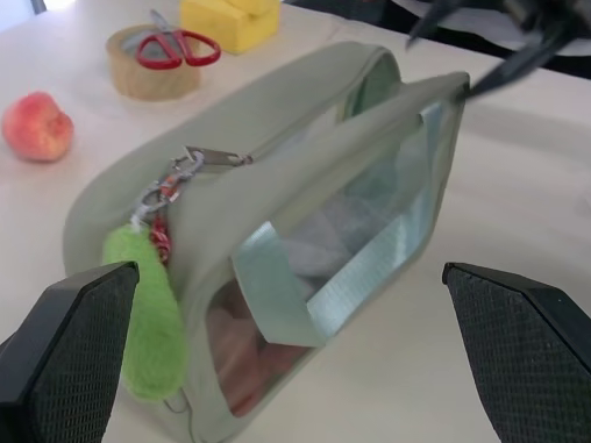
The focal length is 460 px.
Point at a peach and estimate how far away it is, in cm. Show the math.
Location: (37, 130)
Edge pixels: (13, 150), (61, 110)
Size in pixels = √((61 - 13)² + (150 - 110)²) = 62 px
Physical size ≈ 5.6 cm
Distance from the camera = focal length · physical size / size in pixels = 460 · 5.6 / 62 = 41.5 cm
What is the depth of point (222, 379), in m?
0.224
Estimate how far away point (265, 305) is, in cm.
19.7
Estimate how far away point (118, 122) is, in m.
0.484
